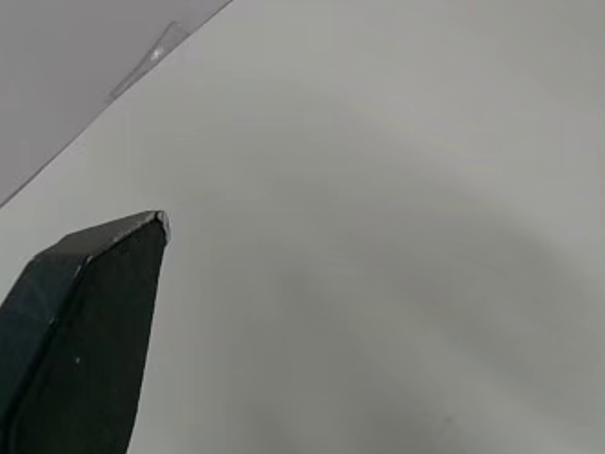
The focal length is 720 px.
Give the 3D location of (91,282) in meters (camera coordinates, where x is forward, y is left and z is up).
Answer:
(0.077, 0.022, -0.006)

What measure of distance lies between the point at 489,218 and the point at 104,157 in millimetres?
142

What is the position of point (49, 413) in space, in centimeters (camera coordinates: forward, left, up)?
(6.8, 2.3, -1.7)

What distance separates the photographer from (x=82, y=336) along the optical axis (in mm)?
74

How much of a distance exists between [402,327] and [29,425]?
144mm

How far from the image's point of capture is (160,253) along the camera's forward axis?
10.4 centimetres

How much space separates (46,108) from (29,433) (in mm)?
243

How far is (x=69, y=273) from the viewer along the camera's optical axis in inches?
2.98

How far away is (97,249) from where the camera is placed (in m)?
0.081

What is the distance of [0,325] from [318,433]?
0.132m

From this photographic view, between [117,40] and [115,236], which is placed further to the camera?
[117,40]

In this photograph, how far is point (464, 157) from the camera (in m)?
0.219

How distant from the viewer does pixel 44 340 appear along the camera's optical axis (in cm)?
6.8

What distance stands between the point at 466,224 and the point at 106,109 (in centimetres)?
14.7

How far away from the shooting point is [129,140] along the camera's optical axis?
0.872 ft

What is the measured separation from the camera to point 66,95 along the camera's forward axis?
28.6 centimetres

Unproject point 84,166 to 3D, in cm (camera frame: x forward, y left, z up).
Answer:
(26.7, 7.9, 2.2)

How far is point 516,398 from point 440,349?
0.94 inches

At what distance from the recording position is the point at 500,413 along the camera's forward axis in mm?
178
